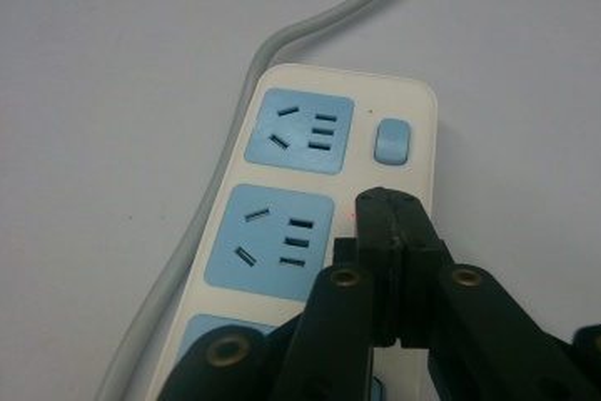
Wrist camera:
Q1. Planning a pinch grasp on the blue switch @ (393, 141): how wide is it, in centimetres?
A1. 1.1

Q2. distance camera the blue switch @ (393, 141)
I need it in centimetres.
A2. 12.5

